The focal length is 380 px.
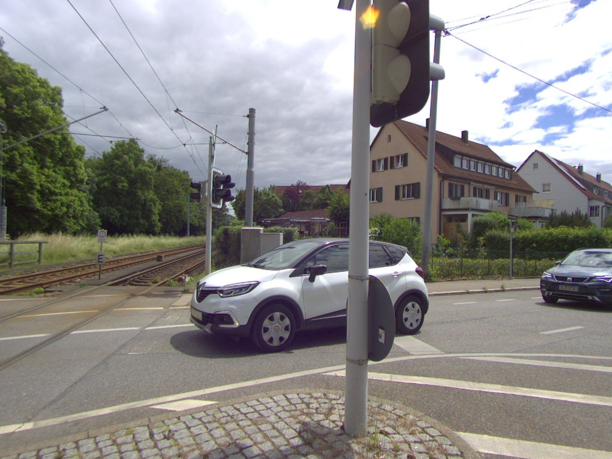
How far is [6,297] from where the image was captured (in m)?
6.97

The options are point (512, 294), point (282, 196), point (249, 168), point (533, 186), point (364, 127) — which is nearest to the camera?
point (364, 127)

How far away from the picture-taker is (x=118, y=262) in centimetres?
1690

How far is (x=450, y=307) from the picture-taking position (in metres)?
8.61

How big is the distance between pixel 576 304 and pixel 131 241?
1168 inches

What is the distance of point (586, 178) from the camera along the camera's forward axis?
61.6 m

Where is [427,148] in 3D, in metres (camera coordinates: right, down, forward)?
(4.77, -3.10, 15.40)

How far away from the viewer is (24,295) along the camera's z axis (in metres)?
7.32

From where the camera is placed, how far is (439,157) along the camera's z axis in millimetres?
34272

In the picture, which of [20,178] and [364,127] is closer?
[364,127]

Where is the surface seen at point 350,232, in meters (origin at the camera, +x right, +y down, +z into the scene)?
(0.31, 0.02, 2.71)

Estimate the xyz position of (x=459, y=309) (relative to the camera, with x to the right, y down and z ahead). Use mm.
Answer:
(3271, 1645, 8305)

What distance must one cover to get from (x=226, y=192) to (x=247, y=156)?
24.6 ft

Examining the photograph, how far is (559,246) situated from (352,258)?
26794 millimetres

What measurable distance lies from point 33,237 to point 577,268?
821 inches

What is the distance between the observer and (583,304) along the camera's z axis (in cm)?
1017

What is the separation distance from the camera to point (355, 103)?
8.86 ft

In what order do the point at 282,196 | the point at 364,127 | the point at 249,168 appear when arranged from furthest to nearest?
the point at 282,196 > the point at 249,168 > the point at 364,127

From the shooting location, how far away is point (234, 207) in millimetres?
61994

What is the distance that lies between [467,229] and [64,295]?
94.8ft

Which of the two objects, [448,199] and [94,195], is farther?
[94,195]

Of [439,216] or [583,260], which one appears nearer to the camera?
[583,260]

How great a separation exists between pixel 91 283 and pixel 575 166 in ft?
229
